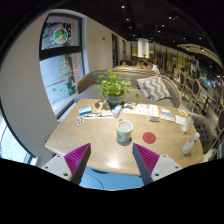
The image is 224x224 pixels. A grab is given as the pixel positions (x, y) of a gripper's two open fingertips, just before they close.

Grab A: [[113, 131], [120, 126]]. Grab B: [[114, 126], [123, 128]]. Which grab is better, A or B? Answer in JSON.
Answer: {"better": "B", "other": "slips"}

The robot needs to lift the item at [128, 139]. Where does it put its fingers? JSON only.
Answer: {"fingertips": [[115, 130], [132, 133]]}

